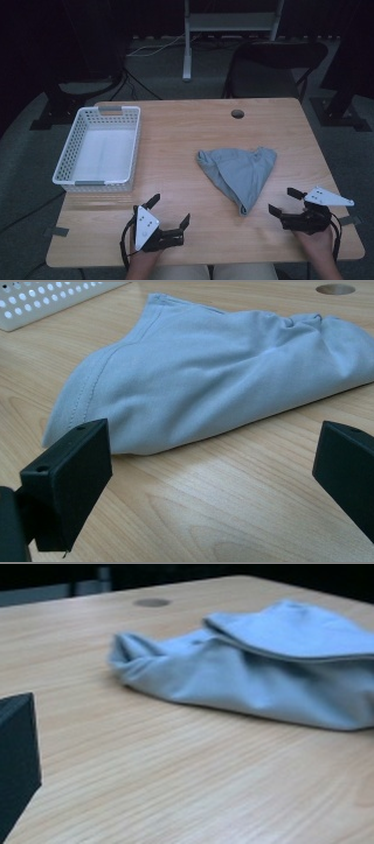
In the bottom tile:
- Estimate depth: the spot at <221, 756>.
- approximately 0.226 metres
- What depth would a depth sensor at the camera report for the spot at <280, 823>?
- approximately 0.183 metres
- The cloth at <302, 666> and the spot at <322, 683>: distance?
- approximately 0.018 metres
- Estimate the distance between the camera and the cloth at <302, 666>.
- approximately 0.260 metres
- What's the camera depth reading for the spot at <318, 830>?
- approximately 0.179 metres
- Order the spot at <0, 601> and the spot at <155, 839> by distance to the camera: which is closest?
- the spot at <155, 839>
